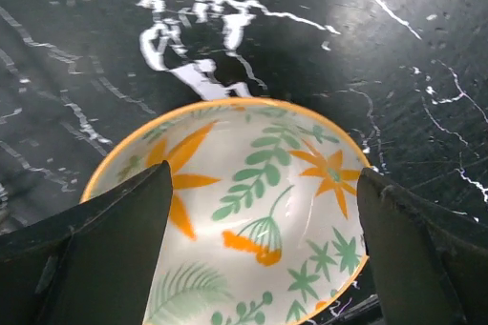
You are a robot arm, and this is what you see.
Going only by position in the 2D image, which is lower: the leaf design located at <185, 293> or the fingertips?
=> The leaf design located at <185, 293>.
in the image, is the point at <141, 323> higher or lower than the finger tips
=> Lower.
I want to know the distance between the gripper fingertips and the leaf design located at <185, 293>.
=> About 0.08 meters.
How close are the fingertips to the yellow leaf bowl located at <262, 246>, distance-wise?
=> About 0.06 meters.
